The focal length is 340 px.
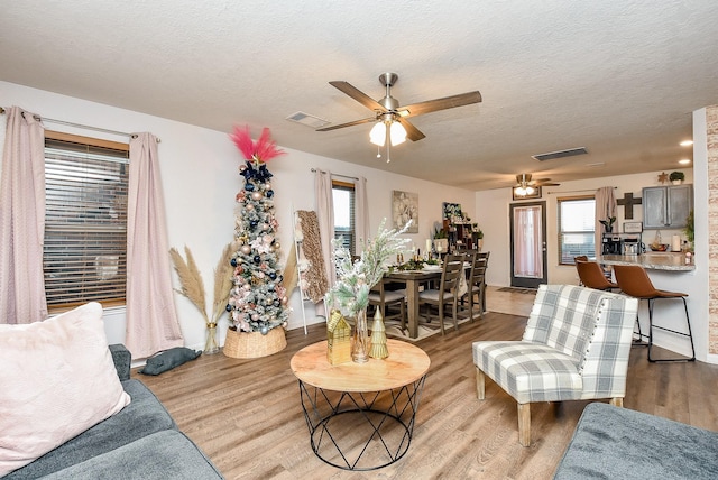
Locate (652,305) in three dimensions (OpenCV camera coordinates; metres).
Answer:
(3.26, 0.73, 3.77)

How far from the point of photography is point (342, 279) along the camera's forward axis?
6.48ft

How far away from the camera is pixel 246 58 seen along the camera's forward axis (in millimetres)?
2391

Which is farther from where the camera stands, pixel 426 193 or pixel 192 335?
pixel 426 193

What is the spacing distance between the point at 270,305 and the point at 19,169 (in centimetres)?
237

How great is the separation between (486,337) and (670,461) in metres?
3.17

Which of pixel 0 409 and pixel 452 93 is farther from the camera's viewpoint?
pixel 452 93

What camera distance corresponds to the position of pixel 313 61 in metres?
2.43

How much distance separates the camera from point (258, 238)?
144 inches

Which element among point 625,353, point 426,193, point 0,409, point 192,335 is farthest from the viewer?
point 426,193

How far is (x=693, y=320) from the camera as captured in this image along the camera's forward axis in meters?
3.44

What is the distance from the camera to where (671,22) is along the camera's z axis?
79.6 inches

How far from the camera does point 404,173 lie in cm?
645

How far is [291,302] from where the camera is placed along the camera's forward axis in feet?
15.4

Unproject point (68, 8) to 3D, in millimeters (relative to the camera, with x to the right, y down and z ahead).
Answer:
(-1594, -1273, 1868)

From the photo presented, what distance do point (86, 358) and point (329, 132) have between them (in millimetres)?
3238

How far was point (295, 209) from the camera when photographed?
188 inches

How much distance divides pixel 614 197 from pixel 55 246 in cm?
862

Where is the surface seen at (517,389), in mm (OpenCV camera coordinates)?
(920, 868, 1969)

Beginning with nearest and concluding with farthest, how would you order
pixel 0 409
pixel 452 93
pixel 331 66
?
pixel 0 409
pixel 331 66
pixel 452 93

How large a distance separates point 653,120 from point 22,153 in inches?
236

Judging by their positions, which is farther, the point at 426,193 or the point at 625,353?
the point at 426,193

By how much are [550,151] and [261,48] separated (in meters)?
4.40
